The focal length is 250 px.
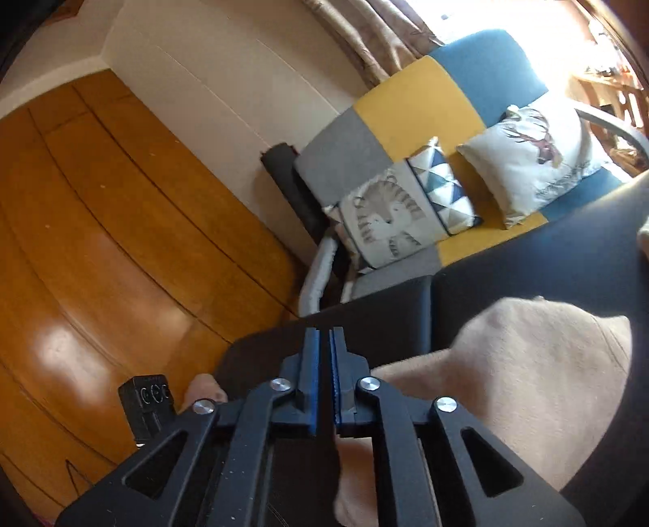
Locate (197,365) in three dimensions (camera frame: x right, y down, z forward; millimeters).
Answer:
(-524, 399, 918)

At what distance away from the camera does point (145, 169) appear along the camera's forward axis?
1011 millimetres

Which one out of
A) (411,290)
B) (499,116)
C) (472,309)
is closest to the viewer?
(472,309)

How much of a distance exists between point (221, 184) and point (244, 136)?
36.4 cm

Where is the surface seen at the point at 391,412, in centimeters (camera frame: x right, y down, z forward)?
(2.1, 4.2, 6.3)

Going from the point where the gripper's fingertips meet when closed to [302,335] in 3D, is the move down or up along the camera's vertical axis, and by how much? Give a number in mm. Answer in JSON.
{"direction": "down", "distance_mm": 128}

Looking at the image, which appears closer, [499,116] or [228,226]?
[499,116]

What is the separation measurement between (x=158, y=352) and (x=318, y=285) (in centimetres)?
70.1

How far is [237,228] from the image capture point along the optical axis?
1.38 metres

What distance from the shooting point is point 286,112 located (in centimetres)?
103.6

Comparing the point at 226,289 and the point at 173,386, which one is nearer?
the point at 173,386

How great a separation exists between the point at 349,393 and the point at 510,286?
36.3cm

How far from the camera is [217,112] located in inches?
42.82

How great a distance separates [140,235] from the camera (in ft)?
2.99

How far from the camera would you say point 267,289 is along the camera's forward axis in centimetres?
137.8

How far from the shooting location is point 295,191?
1.12m

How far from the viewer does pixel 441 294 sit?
41.0 cm

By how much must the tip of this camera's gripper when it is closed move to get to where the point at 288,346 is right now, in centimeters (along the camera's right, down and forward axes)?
(-8.6, 16.2, 51.6)

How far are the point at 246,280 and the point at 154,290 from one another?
50.6cm

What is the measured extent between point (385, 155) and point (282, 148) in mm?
527

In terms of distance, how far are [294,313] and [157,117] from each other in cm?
158.2

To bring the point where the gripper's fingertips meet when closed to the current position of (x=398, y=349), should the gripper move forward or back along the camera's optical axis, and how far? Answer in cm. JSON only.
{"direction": "forward", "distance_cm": 26.9}

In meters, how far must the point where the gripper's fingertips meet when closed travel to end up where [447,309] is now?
0.33

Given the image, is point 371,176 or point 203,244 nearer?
point 371,176

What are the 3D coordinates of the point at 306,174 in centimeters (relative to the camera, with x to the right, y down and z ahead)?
(-5.9, -41.9, 101.9)

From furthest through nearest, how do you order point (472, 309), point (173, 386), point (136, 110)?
point (136, 110) → point (173, 386) → point (472, 309)

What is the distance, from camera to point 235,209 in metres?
1.42
